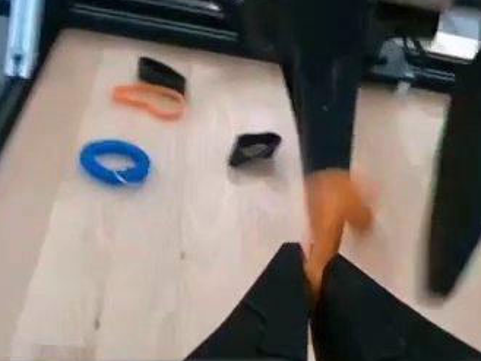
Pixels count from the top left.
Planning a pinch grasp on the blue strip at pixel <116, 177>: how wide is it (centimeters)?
5.3 cm.
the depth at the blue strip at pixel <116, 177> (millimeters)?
375 mm.
